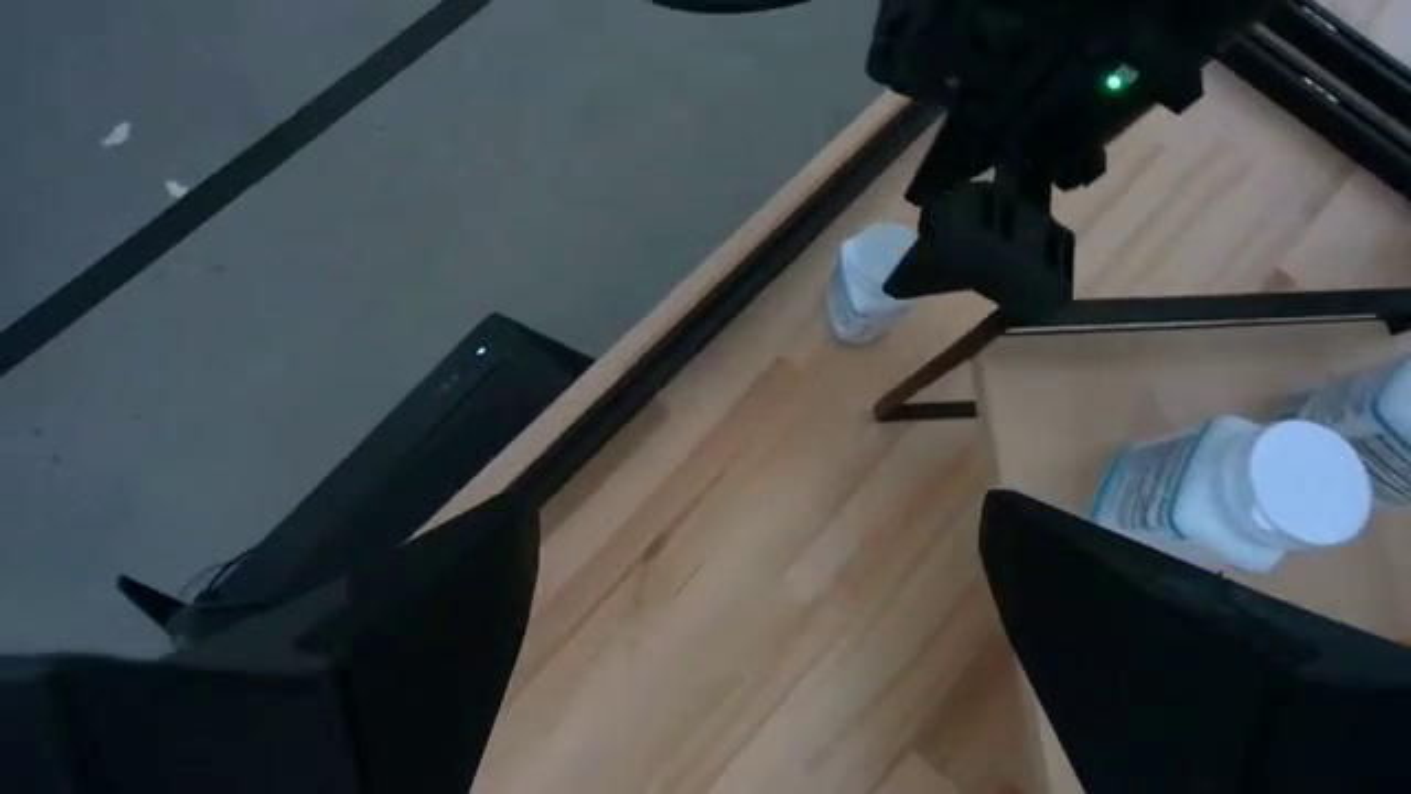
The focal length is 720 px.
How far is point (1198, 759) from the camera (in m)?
0.07
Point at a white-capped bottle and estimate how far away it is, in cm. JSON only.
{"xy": [1359, 404], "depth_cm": 26.6}
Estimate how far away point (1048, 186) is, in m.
0.29
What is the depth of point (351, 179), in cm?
137.7
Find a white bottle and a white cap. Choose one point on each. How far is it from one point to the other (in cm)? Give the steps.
White bottle: at (1237, 492), depth ≈ 22.0 cm
White cap: at (1310, 484), depth ≈ 21.8 cm
Difference in the image plane ≈ 2.2 cm
Depth difference = 22.0 − 21.8 = 0.2 cm
Straight-line distance = √(difference in the image plane² + depth difference²) = √(2.2² + 0.2²) = 2.2 cm
